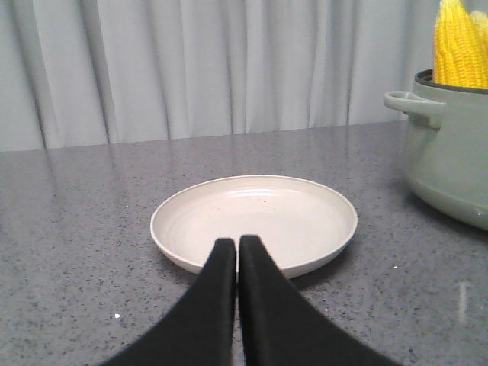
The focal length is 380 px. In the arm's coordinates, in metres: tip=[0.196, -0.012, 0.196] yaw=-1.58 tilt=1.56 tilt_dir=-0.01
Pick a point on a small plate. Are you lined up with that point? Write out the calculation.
Small plate: pixel (303, 221)
Spot straight below the gripper: below the image
Offset right in the image ≈ 0.066 m
Offset up in the image ≈ 0.240 m
Image right, in the arm's axes = (cos(yaw), sin(yaw)) = (cos(-1.58), sin(-1.58)) = (-0.009, -1.000)
Image up, in the arm's axes = (-sin(yaw), cos(yaw)) = (1.000, -0.009)
Move = offset right · image right + offset up · image up = 0.066 · (-0.009, -1.000) + 0.240 · (1.000, -0.009) = (0.239, -0.068) m
New position = tip + move = (0.196, -0.012) + (0.239, -0.068) = (0.435, -0.080) m
Distance to move = √(0.239² + (-0.068)²) = 0.248 m
Lined up (within 0.02 m)? 0.248 ≥ 0.02, so no
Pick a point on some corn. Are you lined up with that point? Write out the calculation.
Corn: pixel (460, 55)
Spot straight below the gripper: below the image
Offset right in the image ≈ 0.230 m
Offset up in the image ≈ 0.289 m
Image right, in the arm's axes = (cos(yaw), sin(yaw)) = (cos(-1.58), sin(-1.58)) = (-0.009, -1.000)
Image up, in the arm's axes = (-sin(yaw), cos(yaw)) = (1.000, -0.009)
Move = offset right · image right + offset up · image up = 0.230 · (-0.009, -1.000) + 0.289 · (1.000, -0.009) = (0.287, -0.233) m
New position = tip + move = (0.196, -0.012) + (0.287, -0.233) = (0.483, -0.245) m
Distance to move = √(0.287² + (-0.233)²) = 0.370 m
Lined up (within 0.02 m)? 0.370 ≥ 0.02, so no
